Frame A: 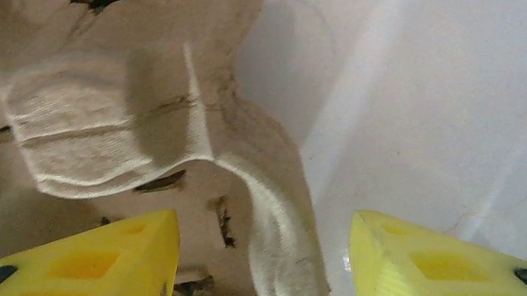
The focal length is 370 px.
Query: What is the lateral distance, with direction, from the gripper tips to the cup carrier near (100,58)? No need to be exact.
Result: Left: 4 centimetres
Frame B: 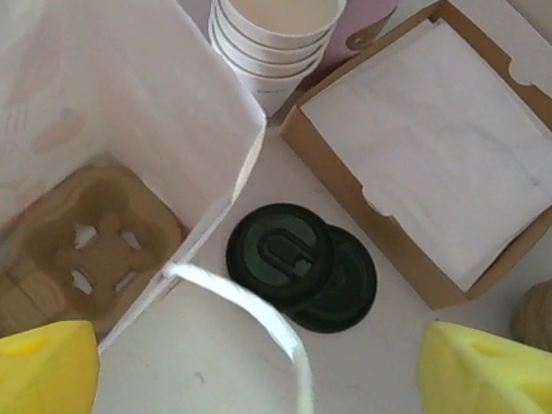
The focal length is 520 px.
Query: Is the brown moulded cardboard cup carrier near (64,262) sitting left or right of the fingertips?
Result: Left
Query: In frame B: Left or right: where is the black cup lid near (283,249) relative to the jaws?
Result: Right
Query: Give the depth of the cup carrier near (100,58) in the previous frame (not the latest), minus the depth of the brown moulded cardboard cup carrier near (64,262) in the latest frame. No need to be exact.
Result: -30 centimetres
